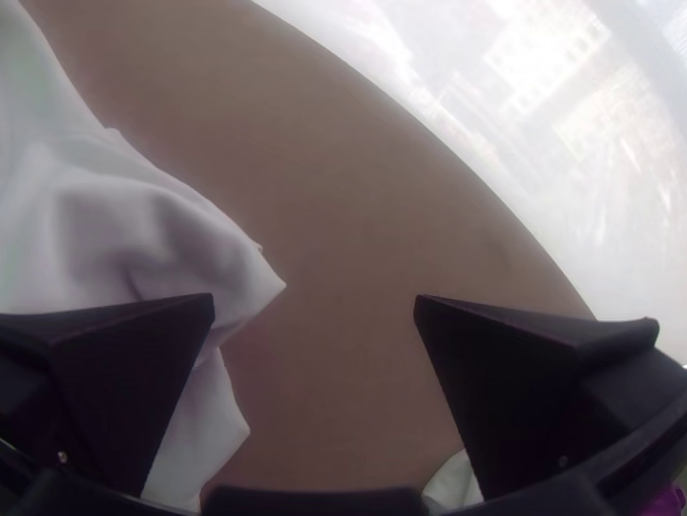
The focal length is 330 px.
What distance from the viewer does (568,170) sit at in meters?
0.38

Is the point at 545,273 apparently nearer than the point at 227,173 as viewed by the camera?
No

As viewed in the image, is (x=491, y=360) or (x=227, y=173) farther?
(x=227, y=173)

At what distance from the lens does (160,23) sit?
0.19m

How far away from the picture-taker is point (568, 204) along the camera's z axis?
0.41 meters

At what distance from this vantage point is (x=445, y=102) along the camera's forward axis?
0.44 metres

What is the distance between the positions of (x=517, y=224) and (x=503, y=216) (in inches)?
0.65

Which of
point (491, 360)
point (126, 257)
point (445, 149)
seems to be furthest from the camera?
point (445, 149)

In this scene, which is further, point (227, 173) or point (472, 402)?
point (227, 173)

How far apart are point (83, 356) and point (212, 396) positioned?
12.6 centimetres

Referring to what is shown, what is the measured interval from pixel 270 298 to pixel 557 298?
22.9 centimetres

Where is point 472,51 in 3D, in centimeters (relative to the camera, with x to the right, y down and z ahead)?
(17.7, -26.2, 34.3)

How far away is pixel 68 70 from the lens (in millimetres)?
161

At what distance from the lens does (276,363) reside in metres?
0.17

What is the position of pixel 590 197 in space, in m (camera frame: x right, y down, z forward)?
(0.364, -0.074, 0.374)

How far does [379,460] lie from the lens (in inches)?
6.70

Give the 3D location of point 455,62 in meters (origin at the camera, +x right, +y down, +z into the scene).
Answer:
(0.160, -0.260, 0.373)

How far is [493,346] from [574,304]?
244mm

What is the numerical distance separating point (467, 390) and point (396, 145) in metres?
0.18

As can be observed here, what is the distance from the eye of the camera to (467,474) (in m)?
0.16

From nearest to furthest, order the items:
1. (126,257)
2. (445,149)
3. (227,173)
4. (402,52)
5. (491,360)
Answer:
(491,360), (126,257), (227,173), (445,149), (402,52)

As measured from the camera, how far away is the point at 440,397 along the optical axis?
0.19 m

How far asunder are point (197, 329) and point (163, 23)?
264 millimetres
